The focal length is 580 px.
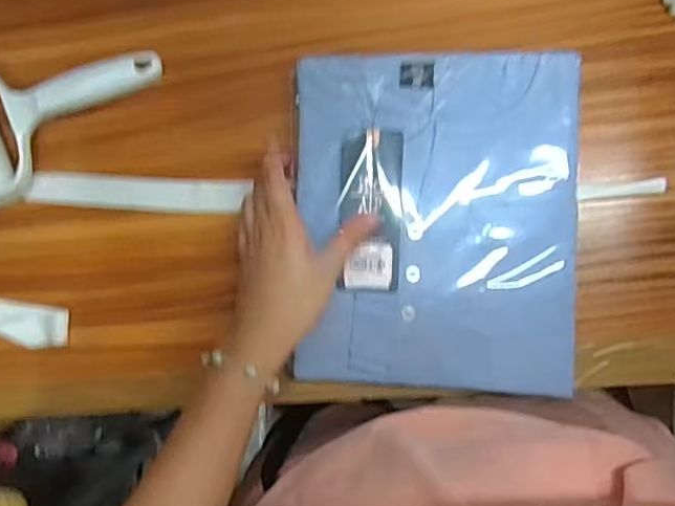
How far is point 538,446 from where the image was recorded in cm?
35.9

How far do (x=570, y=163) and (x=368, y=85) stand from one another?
16.0 centimetres

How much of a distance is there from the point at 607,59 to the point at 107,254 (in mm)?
454

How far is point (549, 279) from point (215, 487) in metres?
0.27

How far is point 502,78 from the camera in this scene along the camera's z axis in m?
0.44

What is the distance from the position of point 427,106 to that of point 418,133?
0.077ft

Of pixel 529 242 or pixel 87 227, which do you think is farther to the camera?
pixel 87 227

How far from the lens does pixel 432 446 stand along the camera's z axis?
13.97 inches

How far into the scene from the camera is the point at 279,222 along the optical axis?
399 millimetres

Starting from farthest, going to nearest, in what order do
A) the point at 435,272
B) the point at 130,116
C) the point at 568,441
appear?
the point at 130,116
the point at 435,272
the point at 568,441

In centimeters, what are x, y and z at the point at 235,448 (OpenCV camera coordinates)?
(-6.4, 12.1, 36.1)

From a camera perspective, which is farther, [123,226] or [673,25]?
[123,226]

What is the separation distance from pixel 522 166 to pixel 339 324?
0.18 meters

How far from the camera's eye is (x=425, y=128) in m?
0.43

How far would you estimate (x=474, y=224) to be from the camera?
434 millimetres

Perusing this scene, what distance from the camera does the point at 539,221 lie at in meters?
0.43

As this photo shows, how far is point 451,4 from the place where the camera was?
500mm

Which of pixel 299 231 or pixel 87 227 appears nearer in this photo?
pixel 299 231

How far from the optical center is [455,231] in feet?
1.42

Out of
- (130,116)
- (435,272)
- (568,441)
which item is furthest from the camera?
(130,116)

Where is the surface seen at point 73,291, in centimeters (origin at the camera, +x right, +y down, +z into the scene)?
(-23.7, 3.5, 50.9)

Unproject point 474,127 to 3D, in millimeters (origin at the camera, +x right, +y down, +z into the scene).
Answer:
(100, -93, 435)

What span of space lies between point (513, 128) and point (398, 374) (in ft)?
0.66
